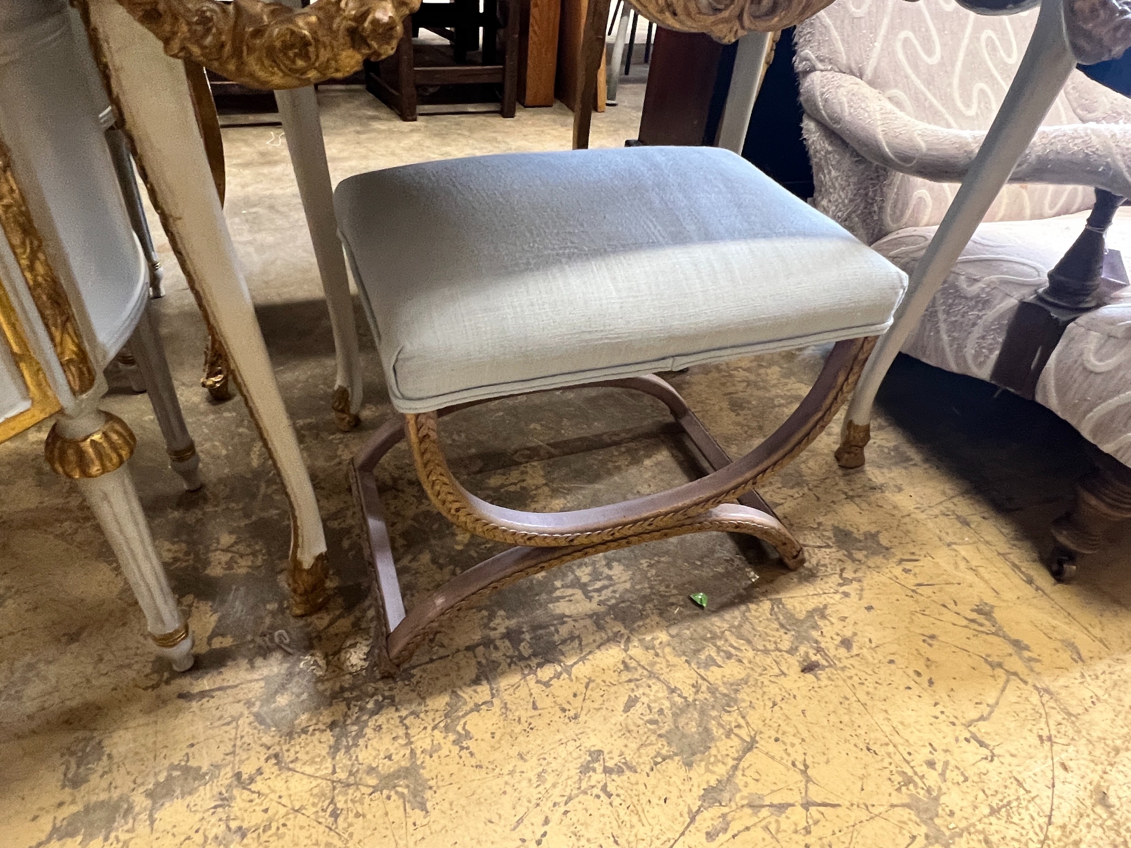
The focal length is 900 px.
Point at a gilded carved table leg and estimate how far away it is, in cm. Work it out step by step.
Position in the image: (121, 518)
Edges: (76, 412), (184, 669)
Size in the image = √((184 − 76)² + (669 − 412)²) = 279 px
Actual size ≈ 22.7 cm
Distance = focal length × actual size / size in the image = 900 × 22.7 / 279 = 73.2 cm
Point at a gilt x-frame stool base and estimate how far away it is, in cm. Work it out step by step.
Position in the image: (586, 527)
Edges: (373, 567), (853, 387)
Size in the image = √((853 − 373)² + (567 − 387)²) = 513 px
Actual size ≈ 52.9 cm
Distance = focal length × actual size / size in the image = 900 × 52.9 / 513 = 92.8 cm
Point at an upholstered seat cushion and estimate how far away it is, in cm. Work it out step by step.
Position in the image: (593, 269)
Edges: (353, 269), (891, 265)
Size in the image = √((891 − 353)² + (269 − 265)²) = 538 px
Actual size ≈ 46.9 cm
Distance = focal length × actual size / size in the image = 900 × 46.9 / 538 = 78.5 cm
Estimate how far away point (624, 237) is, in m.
0.790
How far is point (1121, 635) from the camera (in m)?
1.006
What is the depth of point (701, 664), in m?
0.938
